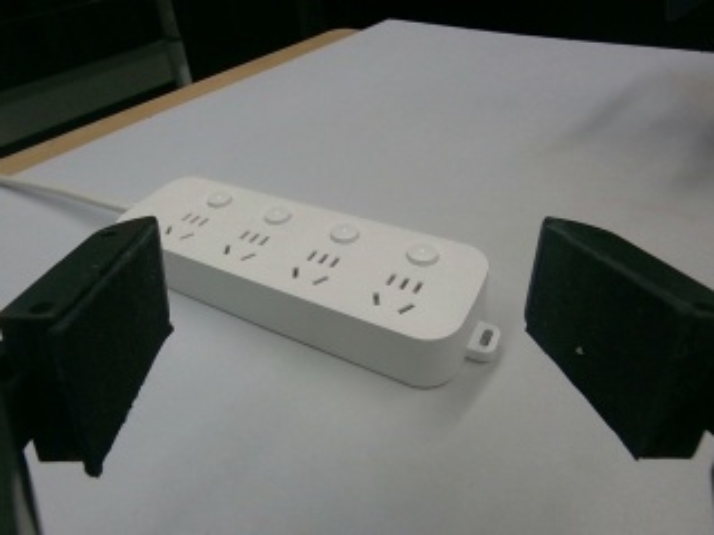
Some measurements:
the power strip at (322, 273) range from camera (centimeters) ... 22.9
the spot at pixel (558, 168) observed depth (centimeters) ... 35.7
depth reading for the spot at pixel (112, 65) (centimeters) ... 154.4
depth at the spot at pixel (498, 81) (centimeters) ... 49.8
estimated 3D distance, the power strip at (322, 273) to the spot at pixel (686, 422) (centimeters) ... 16.5
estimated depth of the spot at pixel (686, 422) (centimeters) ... 8.1
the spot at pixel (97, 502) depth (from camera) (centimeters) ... 17.5
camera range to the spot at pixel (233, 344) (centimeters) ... 23.6
